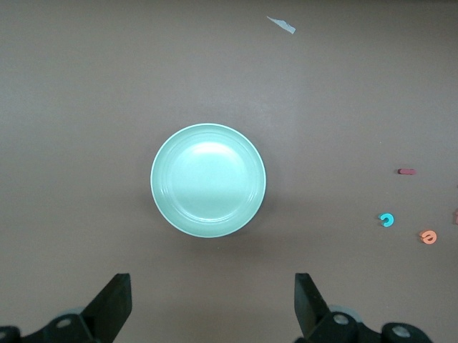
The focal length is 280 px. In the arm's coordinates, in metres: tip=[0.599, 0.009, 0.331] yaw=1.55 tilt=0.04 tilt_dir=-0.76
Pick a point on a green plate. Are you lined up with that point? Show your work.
Green plate: at (209, 171)
Where the gripper would land: (230, 187)
Error right in the image ~ -0.038 m
Error up in the image ~ 0.029 m
Image right, in the arm's axes = (cos(yaw), sin(yaw)) = (cos(1.55), sin(1.55)) = (0.021, 1.000)
Image up, in the arm's axes = (-sin(yaw), cos(yaw)) = (-1.000, 0.021)
Move = error right * image right + error up * image up = -0.038 * (0.021, 1.000) + 0.029 * (-1.000, 0.021) = (-0.030, -0.037) m
New position = tip + move = (0.599, 0.009) + (-0.030, -0.037) = (0.569, -0.028) m
Distance to move = sqrt((-0.030)**2 + (-0.037)**2) = 0.048 m
Lined up (within 0.02 m)? 0.048 >= 0.02, so no
